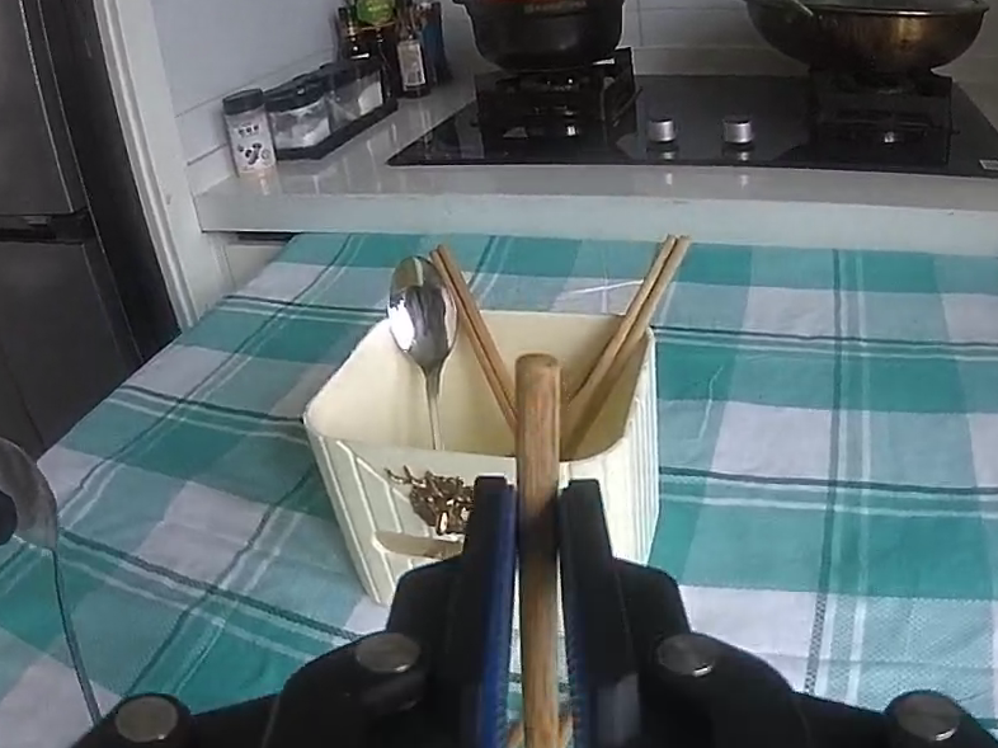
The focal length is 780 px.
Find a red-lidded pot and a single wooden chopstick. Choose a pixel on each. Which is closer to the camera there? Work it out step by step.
Red-lidded pot: pixel (545, 9), depth ≈ 94.8 cm
Single wooden chopstick: pixel (537, 429), depth ≈ 13.3 cm
Compare the depths: 13.3 < 94.8
Closer to the camera: single wooden chopstick
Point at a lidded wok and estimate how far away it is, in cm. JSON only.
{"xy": [864, 23], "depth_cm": 77.6}
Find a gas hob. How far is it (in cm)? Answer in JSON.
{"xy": [709, 137], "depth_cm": 91.0}
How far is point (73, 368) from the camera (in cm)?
115.1
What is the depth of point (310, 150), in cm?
103.0
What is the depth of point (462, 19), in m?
1.335
